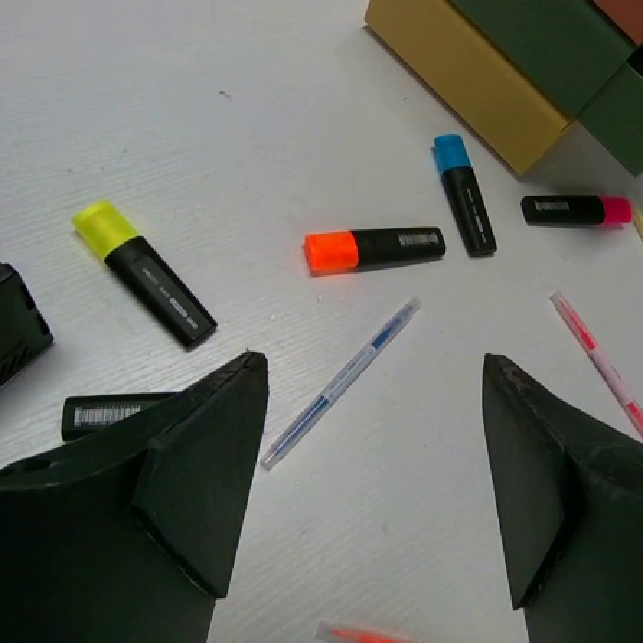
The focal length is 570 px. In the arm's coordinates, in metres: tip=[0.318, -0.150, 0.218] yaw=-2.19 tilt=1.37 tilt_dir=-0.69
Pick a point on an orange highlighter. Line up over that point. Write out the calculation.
Orange highlighter: at (372, 247)
Going straight down, the gripper lands at: (259, 486)
Gap right in the picture ≈ 0.057 m
Gap up in the picture ≈ 0.162 m
Picture right, in the arm's axes = (cos(yaw), sin(yaw)) = (cos(-2.19), sin(-2.19)) = (-0.580, -0.814)
Picture up, in the arm's axes = (-sin(yaw), cos(yaw)) = (0.814, -0.580)
Move = gap right · picture right + gap up · picture up = 0.057 · (-0.580, -0.814) + 0.162 · (0.814, -0.580) = (0.099, -0.140) m
Goal = tip + move = (0.318, -0.150) + (0.099, -0.140) = (0.417, -0.290) m
Length of the move = √(0.099² + (-0.140)²) = 0.171 m
Lined up before moving (within 0.02 m)? 0.171 ≥ 0.02, so no
